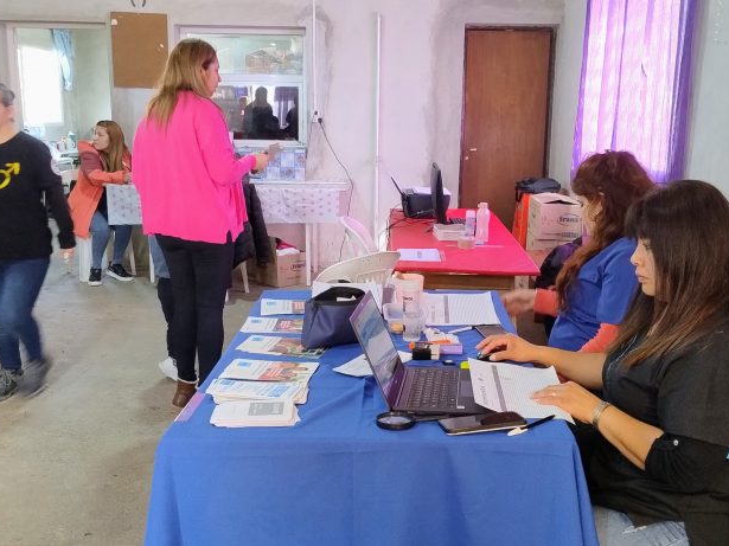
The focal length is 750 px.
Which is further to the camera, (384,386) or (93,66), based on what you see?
(93,66)

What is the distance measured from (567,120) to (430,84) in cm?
111

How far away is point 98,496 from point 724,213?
213 cm

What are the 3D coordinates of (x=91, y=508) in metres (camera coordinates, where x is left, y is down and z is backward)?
(0.89, 0.77, -2.49)

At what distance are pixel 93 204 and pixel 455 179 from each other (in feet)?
9.15

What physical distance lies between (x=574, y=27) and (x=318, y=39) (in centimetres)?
193

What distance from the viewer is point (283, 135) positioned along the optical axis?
6.15 m

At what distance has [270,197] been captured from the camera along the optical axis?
5392 millimetres

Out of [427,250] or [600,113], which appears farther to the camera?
[600,113]

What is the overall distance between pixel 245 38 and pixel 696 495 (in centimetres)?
531

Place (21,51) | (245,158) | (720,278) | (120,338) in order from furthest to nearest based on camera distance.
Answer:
(21,51), (120,338), (245,158), (720,278)

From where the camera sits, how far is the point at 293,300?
250cm

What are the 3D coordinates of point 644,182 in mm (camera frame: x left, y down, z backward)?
(-815, -262, -2175)

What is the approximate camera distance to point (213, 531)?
1.47m

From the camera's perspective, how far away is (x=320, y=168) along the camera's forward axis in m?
6.12

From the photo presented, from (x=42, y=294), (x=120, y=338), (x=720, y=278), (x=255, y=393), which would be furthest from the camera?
(x=42, y=294)

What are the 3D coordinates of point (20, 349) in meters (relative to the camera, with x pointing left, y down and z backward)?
(1.70, 0.38, -3.78)

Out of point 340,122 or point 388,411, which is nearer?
point 388,411

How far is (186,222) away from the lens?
2.94 m

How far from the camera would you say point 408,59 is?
232 inches

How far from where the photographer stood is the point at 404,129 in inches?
236

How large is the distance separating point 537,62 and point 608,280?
4294 mm

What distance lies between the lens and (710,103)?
3060 mm
